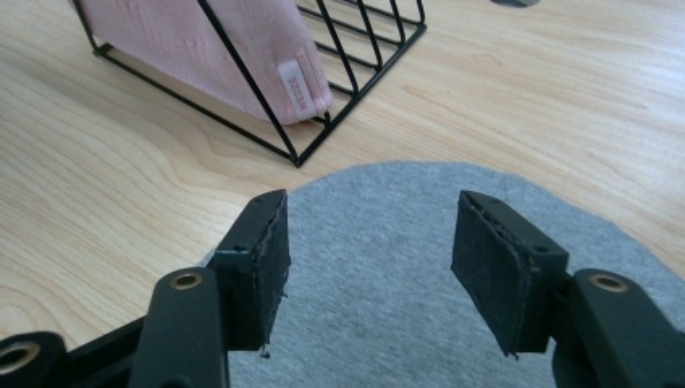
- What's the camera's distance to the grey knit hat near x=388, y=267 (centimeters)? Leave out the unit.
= 16.2
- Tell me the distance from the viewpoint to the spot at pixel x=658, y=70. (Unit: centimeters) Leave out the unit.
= 23.9
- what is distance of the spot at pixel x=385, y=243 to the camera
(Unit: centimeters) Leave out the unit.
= 16.8
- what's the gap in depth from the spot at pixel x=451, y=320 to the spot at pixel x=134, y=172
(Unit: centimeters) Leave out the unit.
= 5.0
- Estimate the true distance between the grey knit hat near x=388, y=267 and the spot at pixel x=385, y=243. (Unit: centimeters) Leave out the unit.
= 1.2
